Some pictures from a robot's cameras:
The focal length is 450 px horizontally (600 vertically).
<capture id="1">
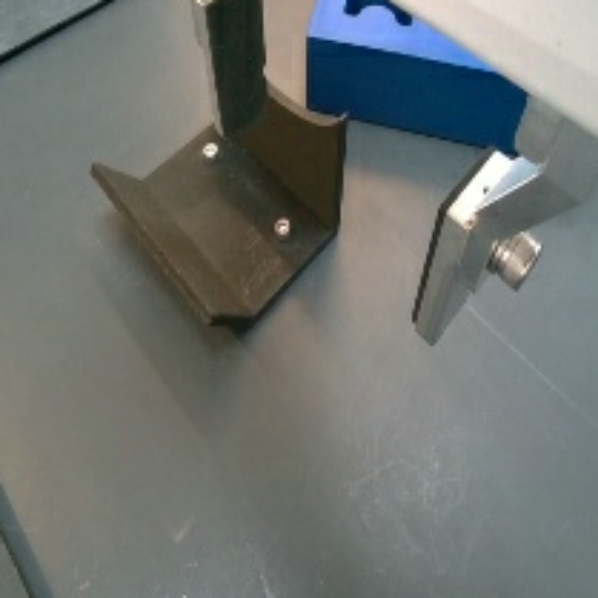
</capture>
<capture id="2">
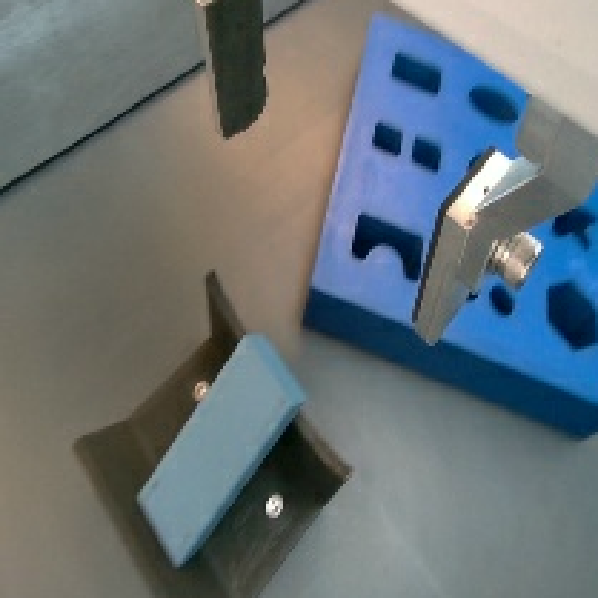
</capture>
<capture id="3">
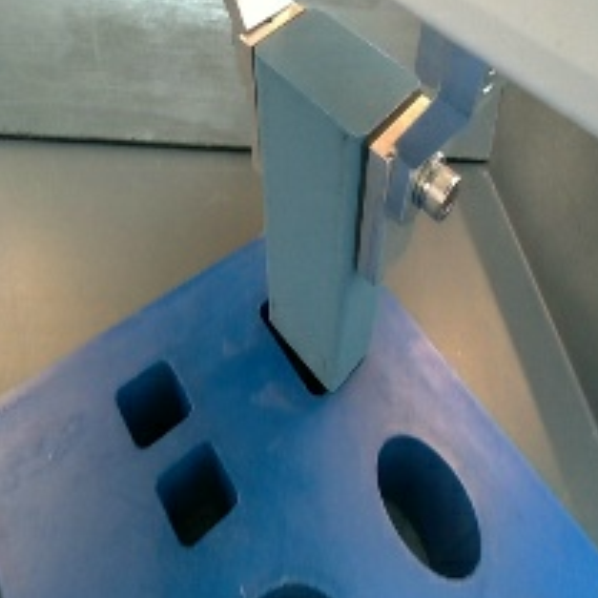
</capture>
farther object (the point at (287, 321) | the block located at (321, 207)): The point at (287, 321)
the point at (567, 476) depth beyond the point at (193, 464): 6.6cm
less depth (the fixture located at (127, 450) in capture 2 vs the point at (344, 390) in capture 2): The fixture located at (127, 450) in capture 2
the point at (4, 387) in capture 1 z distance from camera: 25.9cm
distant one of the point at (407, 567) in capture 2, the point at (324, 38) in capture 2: The point at (324, 38) in capture 2
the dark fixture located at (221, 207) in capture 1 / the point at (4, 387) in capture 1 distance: 15.2cm
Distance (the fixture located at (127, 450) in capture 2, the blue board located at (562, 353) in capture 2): 29.8cm
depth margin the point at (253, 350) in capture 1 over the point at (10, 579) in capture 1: 6.2cm
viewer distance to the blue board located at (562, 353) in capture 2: 31.0cm
